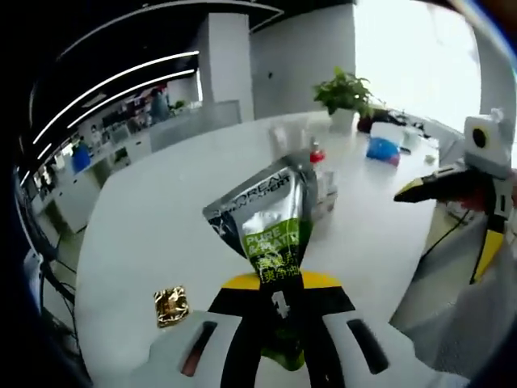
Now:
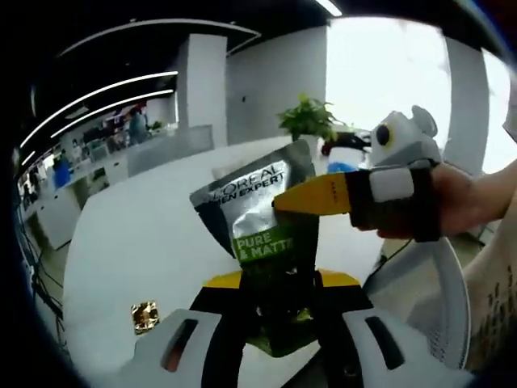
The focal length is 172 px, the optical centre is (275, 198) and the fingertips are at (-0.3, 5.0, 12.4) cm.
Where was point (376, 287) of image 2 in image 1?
[425, 272]
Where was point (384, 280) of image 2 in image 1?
[434, 264]
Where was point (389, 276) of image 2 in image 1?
[441, 259]
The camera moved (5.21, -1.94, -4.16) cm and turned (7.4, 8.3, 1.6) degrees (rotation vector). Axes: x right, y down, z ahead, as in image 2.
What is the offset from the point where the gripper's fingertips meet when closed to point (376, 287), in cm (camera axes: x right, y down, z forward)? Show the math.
Same point in image 1: (425, 272)
Lens distortion: too large to triangulate
Estimated depth ≈ 24.6 cm
Right of the camera ≈ 18.9 cm
Down from the camera ≈ 16.4 cm
Offset = (right, down, depth) − fingertips = (18.9, 16.4, 24.6) − (-0.3, 5.0, 12.4) = (19.2, 11.4, 12.2) cm
Between the fingers? no
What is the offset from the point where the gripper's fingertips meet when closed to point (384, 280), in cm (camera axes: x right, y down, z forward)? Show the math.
Same point in image 1: (434, 264)
Lens distortion: too large to triangulate
Estimated depth ≈ 24.5 cm
Right of the camera ≈ 20.3 cm
Down from the camera ≈ 15.3 cm
Offset = (right, down, depth) − fingertips = (20.3, 15.3, 24.5) − (-0.3, 5.0, 12.4) = (20.6, 10.3, 12.1) cm
Between the fingers? no
